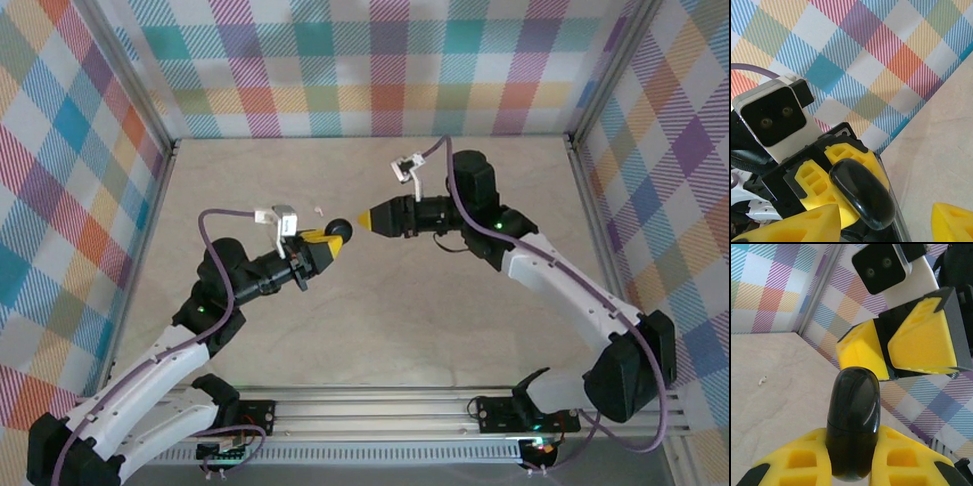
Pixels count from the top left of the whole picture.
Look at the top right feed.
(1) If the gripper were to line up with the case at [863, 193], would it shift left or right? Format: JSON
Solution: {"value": "left"}
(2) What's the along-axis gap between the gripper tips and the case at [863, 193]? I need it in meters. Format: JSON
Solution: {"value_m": 0.021}
